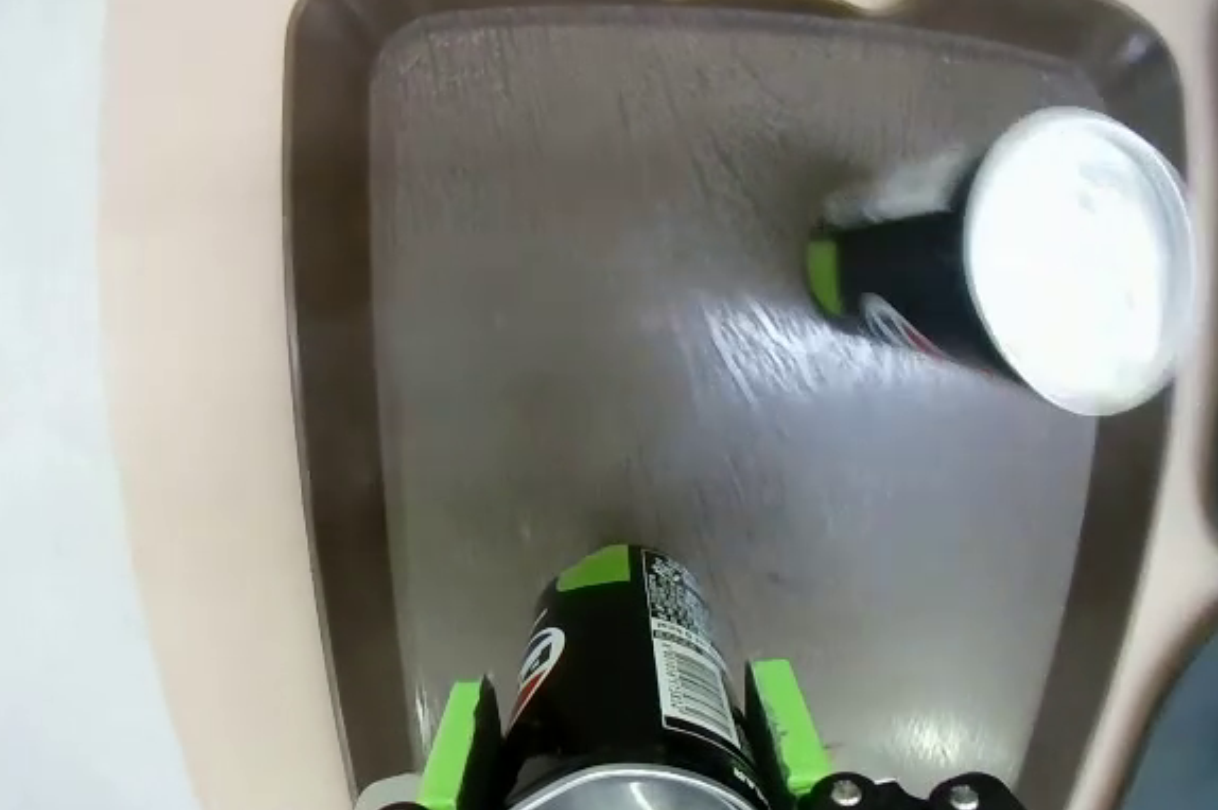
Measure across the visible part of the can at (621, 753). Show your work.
Real span ~ 4.1 cm
Endpoints: (503, 758), (749, 749)
Span in the image = sqrt((749 - 503)**2 + (758 - 749)**2) = 246 px
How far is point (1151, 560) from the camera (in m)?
0.250
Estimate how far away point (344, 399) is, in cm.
23.5
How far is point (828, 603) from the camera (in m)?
0.256
